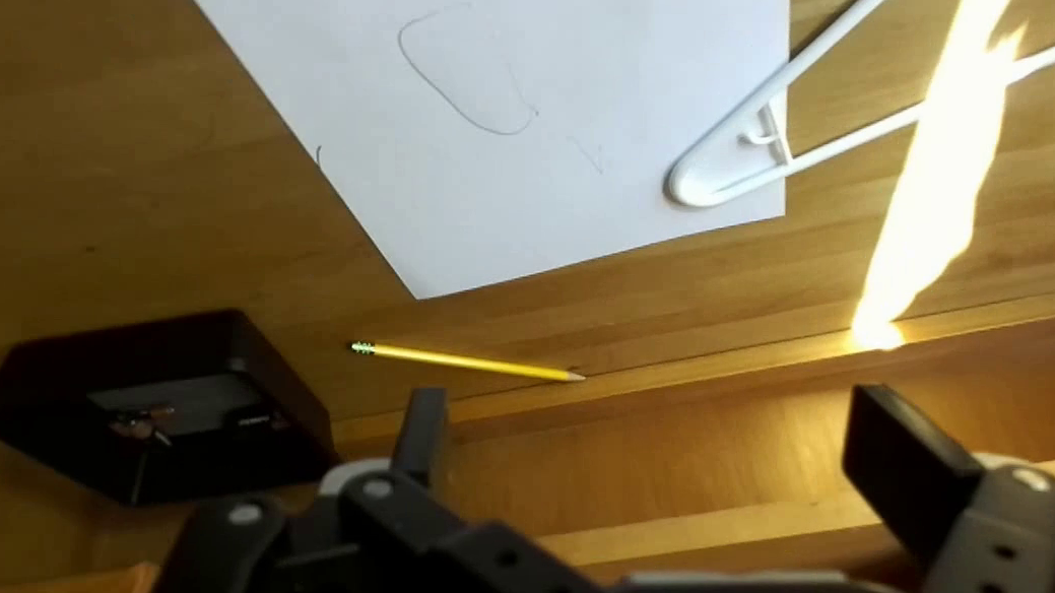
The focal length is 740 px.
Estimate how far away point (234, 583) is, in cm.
9.4
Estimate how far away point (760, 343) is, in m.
0.544
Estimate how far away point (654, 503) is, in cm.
54.9
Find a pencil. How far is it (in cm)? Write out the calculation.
Position in the image: (468, 363)
Edges: (349, 346), (586, 379)
Size in the image = √((586 - 349)² + (379 - 346)²) = 239 px
Actual size ≈ 17.9 cm
Distance = focal length · actual size / size in the image = 740 · 17.9 / 239 = 55.4 cm
